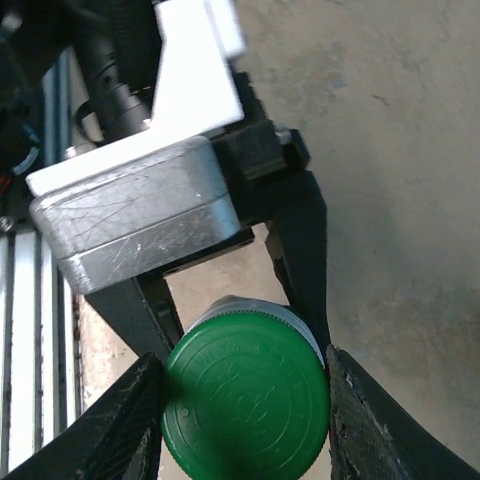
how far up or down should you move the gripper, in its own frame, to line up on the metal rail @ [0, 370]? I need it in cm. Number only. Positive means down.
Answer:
21.0
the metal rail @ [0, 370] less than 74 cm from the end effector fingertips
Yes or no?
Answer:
yes
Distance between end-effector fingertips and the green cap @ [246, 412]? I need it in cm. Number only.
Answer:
1.2
